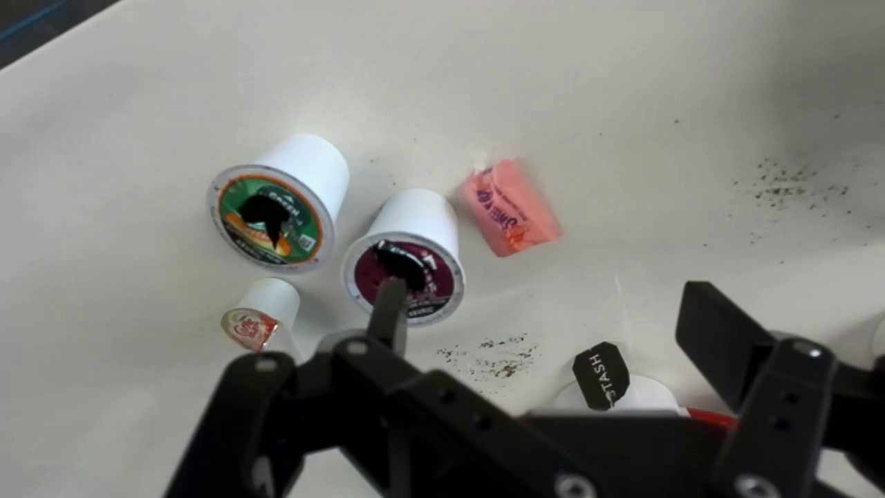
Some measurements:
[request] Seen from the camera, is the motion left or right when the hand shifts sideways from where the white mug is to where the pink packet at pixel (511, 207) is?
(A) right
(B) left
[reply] (B)
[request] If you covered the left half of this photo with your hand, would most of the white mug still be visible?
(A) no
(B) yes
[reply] (B)
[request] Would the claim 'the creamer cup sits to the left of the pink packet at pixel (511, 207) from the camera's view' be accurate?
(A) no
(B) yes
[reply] (B)
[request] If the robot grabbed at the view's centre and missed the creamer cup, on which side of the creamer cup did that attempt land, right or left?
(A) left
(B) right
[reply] (B)
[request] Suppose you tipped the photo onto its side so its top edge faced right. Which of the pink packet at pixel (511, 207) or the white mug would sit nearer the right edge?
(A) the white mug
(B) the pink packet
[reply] (B)
